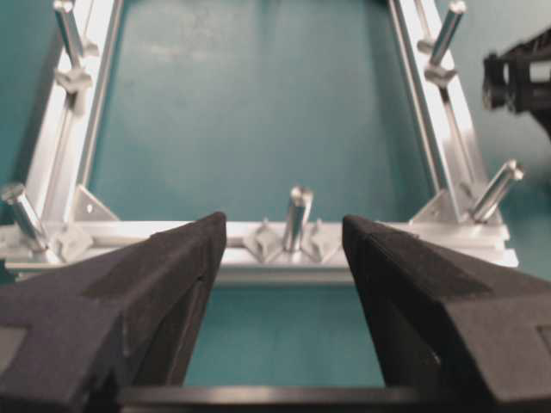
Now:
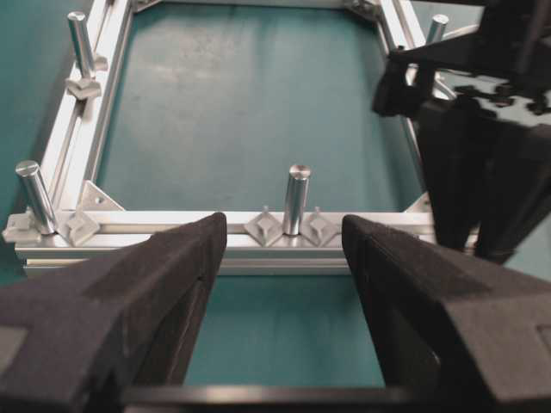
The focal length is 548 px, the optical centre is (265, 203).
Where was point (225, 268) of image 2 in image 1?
[224, 281]
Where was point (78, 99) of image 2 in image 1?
[68, 92]
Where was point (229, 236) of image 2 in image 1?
[227, 247]
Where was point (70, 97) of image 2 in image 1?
[59, 89]
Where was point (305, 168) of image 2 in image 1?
[307, 192]
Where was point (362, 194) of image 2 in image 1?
[366, 196]
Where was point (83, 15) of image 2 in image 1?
[69, 5]
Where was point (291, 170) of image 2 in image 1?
[292, 192]
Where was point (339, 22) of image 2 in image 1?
out of view
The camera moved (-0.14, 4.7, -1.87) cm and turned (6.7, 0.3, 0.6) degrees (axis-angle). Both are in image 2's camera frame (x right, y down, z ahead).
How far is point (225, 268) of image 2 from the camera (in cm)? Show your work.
Match in image 1: (224, 281)
Lens distortion: small
Without the rotation = (224, 281) rotated by (-6.7, -0.3, -0.6) degrees = (221, 348)
Shift in y = 348 - 268 = 80 px
Pixels from centre = 348 - 203 = 145 px
Depth = (focal length · move down - pixels from centre · move ahead) / shift = (548 · 4.7 - 145 · (-1.87)) / 80 = (2575.6 - (-271.15)) / 80 = 2846.75 / 80 = 35.6 cm
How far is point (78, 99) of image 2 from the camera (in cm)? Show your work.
Match in image 1: (68, 92)
Lens distortion: small
Without the rotation = (68, 92) rotated by (-6.7, -0.3, -0.6) degrees = (67, 159)
Shift in y = 159 - 99 = 60 px
Pixels from centre = 159 - 203 = -44 px
Depth = (focal length · move down - pixels from centre · move ahead) / shift = (548 · 4.7 - (-44) · (-1.87)) / 60 = (2575.6 - 82.28) / 60 = 2493.32 / 60 = 41.6 cm
